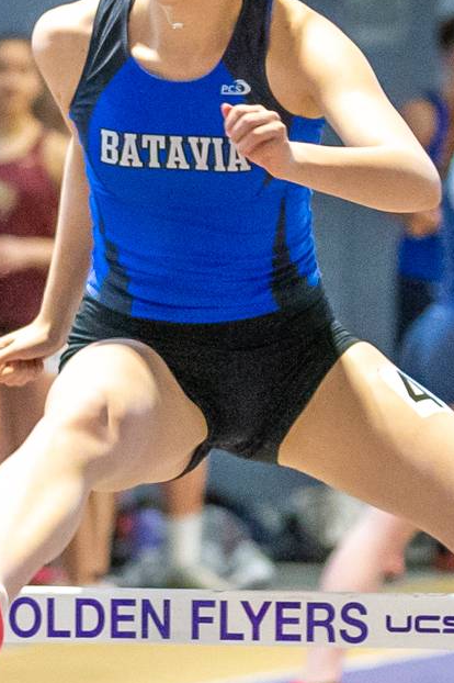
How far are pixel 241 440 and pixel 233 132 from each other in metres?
1.33

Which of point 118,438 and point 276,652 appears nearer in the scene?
point 118,438

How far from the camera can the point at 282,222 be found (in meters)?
8.45

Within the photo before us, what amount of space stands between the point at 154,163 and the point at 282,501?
12867mm

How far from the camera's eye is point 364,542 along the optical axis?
514 inches

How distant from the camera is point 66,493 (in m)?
7.72

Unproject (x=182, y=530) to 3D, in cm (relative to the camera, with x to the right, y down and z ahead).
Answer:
(-15, 66, 1733)

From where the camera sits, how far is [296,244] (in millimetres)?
8568

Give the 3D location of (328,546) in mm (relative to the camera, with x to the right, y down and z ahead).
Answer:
(404, 814, 19879)

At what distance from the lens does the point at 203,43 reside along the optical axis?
822cm

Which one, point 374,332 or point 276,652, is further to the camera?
point 374,332

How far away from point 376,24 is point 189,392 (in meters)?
13.4

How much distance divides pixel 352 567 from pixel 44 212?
4.49m

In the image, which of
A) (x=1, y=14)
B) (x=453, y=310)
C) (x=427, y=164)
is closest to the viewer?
(x=427, y=164)

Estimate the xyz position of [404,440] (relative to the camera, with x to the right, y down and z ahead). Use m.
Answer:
(0.29, 0.16, 8.11)

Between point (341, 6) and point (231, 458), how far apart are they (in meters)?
1.95

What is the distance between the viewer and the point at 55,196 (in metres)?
17.2

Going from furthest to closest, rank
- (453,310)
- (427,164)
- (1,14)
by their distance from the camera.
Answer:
(1,14) → (453,310) → (427,164)

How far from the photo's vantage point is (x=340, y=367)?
8338mm

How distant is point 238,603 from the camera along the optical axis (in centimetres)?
800

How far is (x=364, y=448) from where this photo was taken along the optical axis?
8.18 meters

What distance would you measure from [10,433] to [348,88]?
360 inches

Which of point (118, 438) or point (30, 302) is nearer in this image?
point (118, 438)
